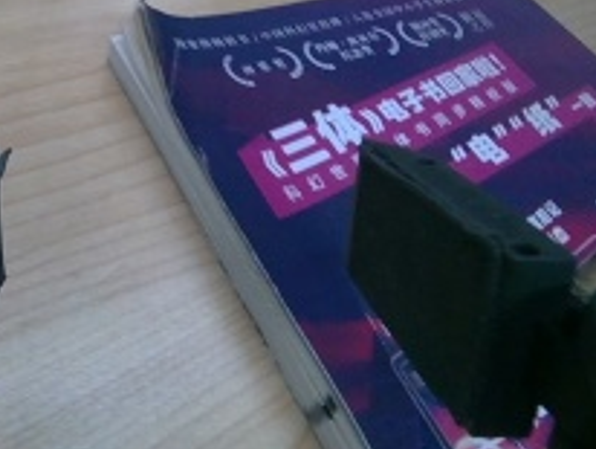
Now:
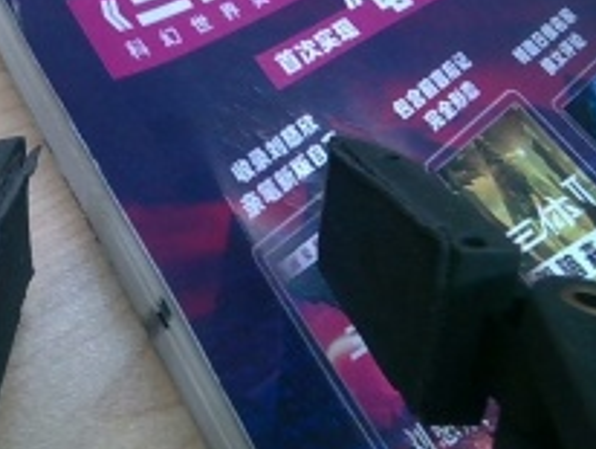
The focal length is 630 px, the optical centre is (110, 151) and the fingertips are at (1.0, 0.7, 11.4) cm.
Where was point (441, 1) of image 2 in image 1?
[533, 155]
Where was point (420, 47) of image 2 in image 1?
[517, 196]
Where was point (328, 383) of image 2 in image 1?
out of view
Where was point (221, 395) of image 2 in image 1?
out of view
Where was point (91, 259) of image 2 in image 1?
[258, 360]
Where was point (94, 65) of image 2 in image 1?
[262, 205]
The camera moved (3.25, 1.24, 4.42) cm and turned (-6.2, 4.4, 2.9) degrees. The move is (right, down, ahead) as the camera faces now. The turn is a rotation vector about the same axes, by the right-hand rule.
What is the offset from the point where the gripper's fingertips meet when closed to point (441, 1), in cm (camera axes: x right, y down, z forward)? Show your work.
In image 1: (533, 155)
Lens distortion: small
With the camera's turn undone = (533, 155) rotated by (6.2, -4.4, -2.9) degrees = (467, 69)
Shift in y = 69 − 1 = 68 px
Pixels from centre = 69 − 151 = -82 px
Depth = (focal length × move down − pixels from centre × move ahead) / shift = (630 × 1.24 − (-82) × 4.42) / 68 = (781.2 − (-362.44)) / 68 = 1143.64 / 68 = 16.8 cm
Right of the camera = (x − centre x) × depth / focal length = (441 − 110) × 16.8 / 630 = 8.8 cm
Down from the camera = (y − centre y) × depth / focal length = (1 − 151) × 16.8 / 630 = -4.0 cm
From the fingertips = (right, down, depth) − fingertips = (8.8, -4.0, 16.8) − (1.0, 0.7, 11.4) = (7.8, -4.7, 5.4) cm
Between the fingers? no
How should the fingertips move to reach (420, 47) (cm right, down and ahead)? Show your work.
In image 1: (517, 196)
Lens distortion: small
With the camera's turn undone = (517, 196) rotated by (6.2, -4.4, -2.9) degrees = (451, 109)
Shift in y = 109 − 47 = 62 px
Pixels from centre = 109 − 151 = -42 px
Depth = (focal length × move down − pixels from centre × move ahead) / shift = (630 × 1.24 − (-42) × 4.42) / 62 = (781.2 − (-185.64)) / 62 = 966.84 / 62 = 15.6 cm
Right of the camera = (x − centre x) × depth / focal length = (420 − 110) × 15.6 / 630 = 7.7 cm
Down from the camera = (y − centre y) × depth / focal length = (47 − 151) × 15.6 / 630 = -2.6 cm
From the fingertips = (right, down, depth) − fingertips = (7.7, -2.6, 15.6) − (1.0, 0.7, 11.4) = (6.7, -3.3, 4.2) cm
Between the fingers? no
